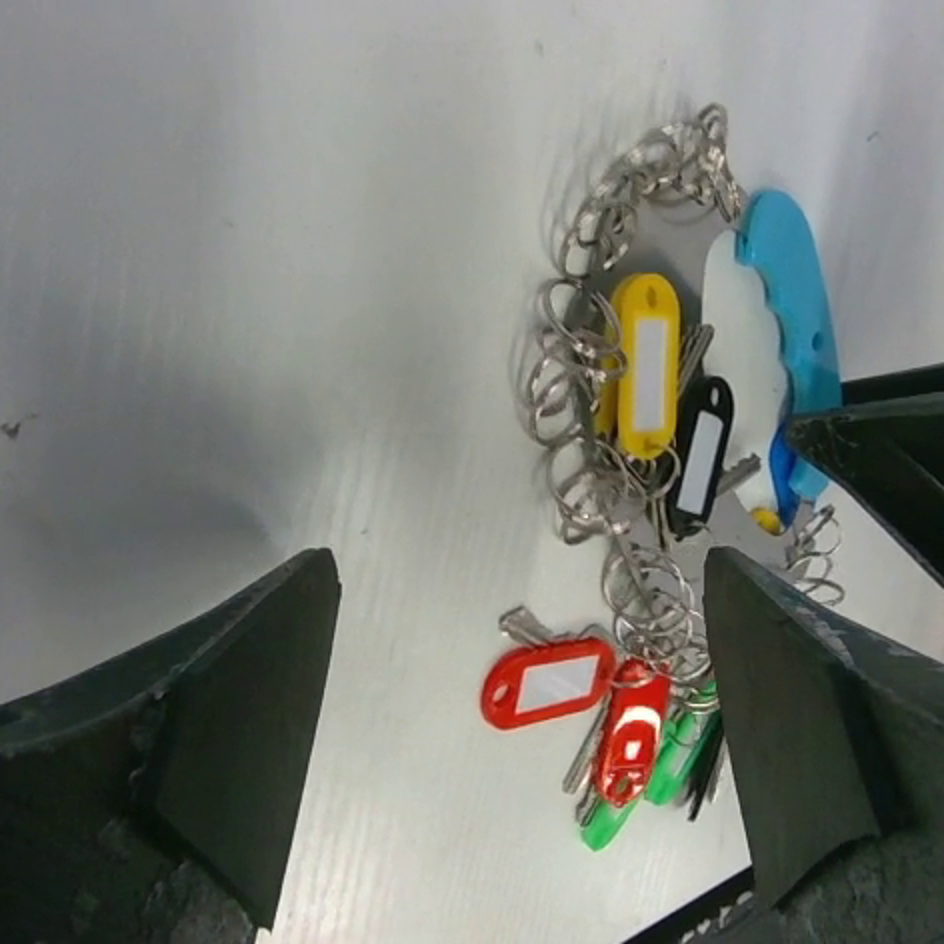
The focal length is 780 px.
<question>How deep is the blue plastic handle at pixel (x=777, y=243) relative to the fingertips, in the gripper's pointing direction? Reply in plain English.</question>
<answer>It's 12.4 cm.</answer>
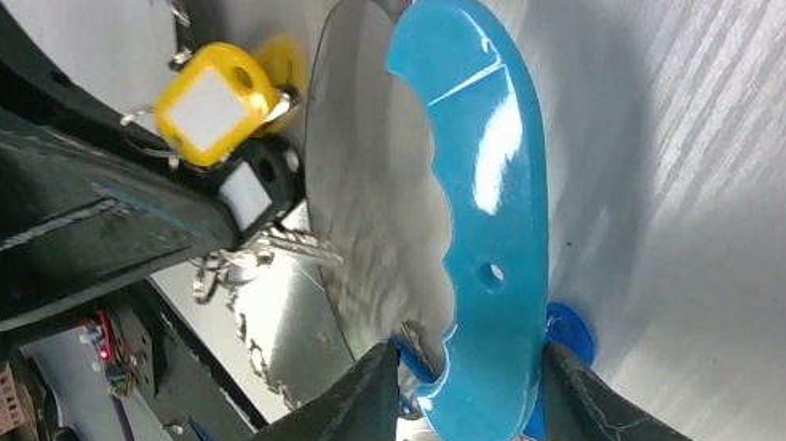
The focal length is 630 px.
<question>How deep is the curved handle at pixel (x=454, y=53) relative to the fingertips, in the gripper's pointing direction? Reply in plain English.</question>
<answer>It's 3.4 cm.</answer>
